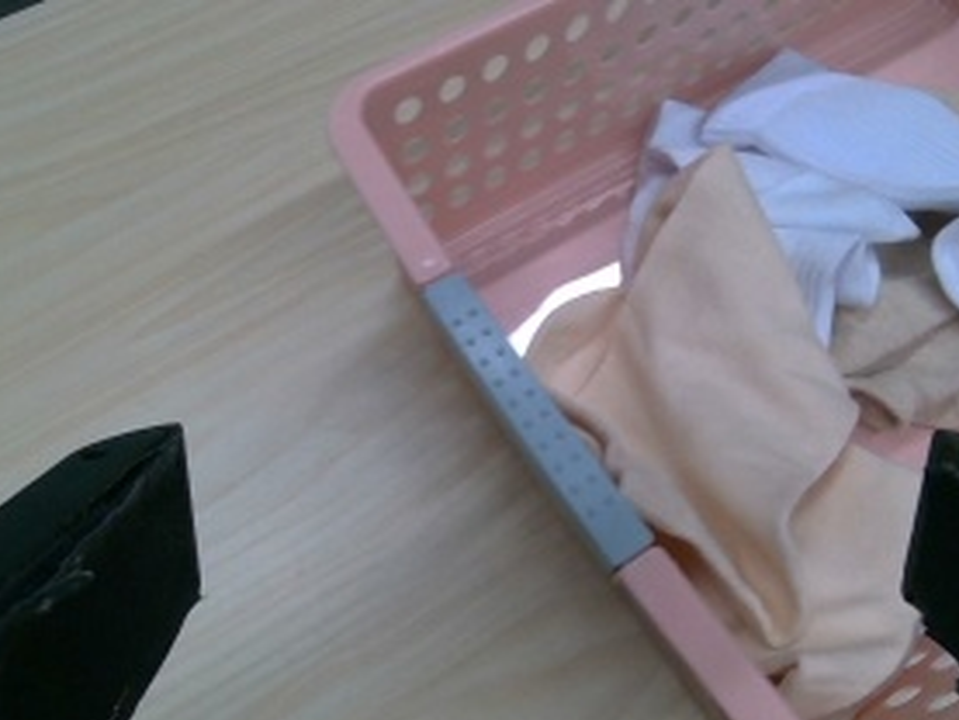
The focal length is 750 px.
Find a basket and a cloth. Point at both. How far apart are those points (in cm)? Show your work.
Basket: pixel (489, 129), depth ~ 24.3 cm
Cloth: pixel (683, 365), depth ~ 22.5 cm
Offset across the image ~ 9.7 cm
Depth offset = 24.3 - 22.5 = 1.8 cm
Straight-line distance = sqrt(offset across the image**2 + depth offset**2) = sqrt(9.7**2 + 1.8**2) = 9.9 cm
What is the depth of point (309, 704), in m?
0.224
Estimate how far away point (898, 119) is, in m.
0.274
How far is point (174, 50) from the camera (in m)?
0.317
